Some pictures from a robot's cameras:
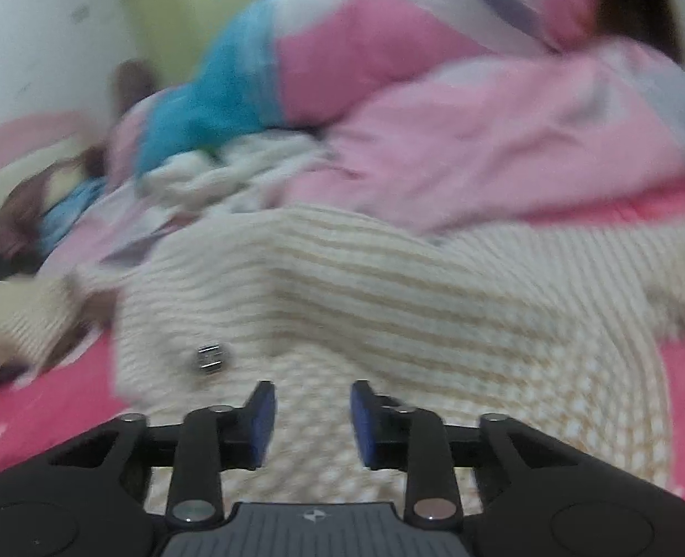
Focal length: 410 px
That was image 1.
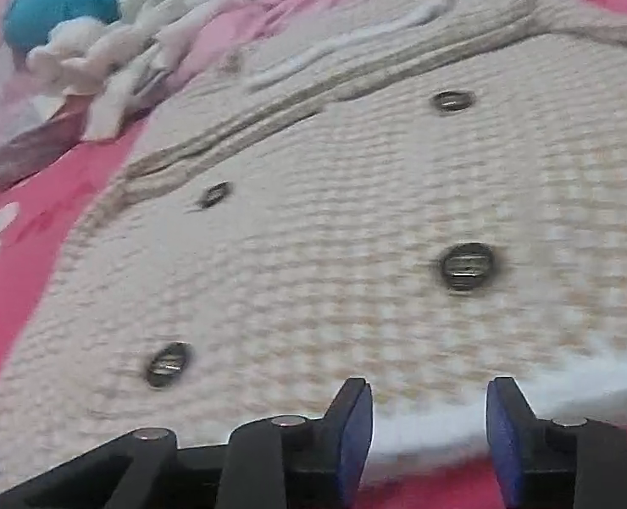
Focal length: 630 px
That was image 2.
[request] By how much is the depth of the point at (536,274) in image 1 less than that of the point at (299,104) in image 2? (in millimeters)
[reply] 172
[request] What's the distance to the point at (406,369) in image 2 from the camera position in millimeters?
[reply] 218
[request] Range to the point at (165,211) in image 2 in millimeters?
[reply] 479
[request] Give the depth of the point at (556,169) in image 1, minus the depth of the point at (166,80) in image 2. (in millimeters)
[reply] -345
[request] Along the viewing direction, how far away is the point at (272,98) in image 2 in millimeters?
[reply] 506
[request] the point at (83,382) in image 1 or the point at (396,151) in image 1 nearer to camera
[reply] point at (83,382) in image 1
